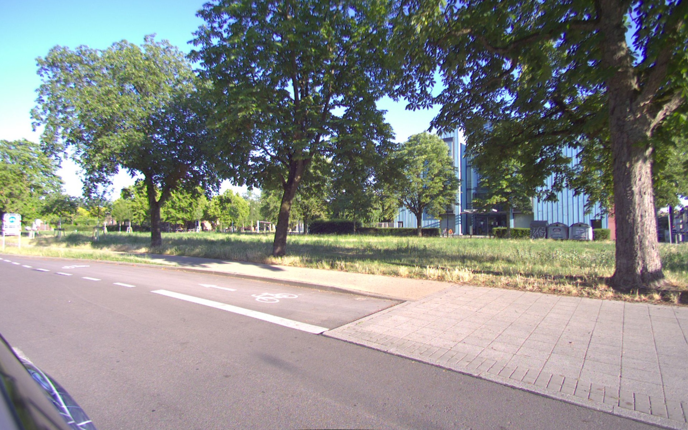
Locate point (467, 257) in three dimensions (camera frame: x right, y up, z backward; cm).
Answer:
(466, -152, -1290)

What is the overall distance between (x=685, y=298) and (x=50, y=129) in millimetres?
21691

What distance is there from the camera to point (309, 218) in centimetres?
4373

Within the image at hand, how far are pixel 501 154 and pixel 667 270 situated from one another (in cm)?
620

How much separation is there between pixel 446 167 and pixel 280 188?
2221 centimetres

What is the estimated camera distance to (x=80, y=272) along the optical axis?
38.4 feet

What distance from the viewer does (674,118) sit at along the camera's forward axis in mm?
6301

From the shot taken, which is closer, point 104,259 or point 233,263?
point 233,263

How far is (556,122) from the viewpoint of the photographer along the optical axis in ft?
34.2

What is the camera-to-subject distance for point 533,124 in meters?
10.9

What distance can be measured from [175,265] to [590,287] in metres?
11.4

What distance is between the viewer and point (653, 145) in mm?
6405

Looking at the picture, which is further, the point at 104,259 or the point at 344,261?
the point at 104,259

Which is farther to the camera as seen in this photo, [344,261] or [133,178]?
[133,178]

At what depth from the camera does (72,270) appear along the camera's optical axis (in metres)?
12.3

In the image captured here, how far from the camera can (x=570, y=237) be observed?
94.3 feet

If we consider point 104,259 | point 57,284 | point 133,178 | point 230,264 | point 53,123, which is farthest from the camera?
point 133,178

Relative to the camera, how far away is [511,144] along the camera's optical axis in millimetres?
11078

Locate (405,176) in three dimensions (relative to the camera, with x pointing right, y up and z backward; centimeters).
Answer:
(243, 133, -1303)

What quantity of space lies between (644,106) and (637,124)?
0.98 feet

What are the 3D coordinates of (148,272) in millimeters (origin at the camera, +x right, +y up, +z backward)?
(-5978, -1797, -11254)

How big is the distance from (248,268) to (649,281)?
31.0 ft

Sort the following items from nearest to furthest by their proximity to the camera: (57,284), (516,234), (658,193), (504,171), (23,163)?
(658,193) < (57,284) < (504,171) < (516,234) < (23,163)
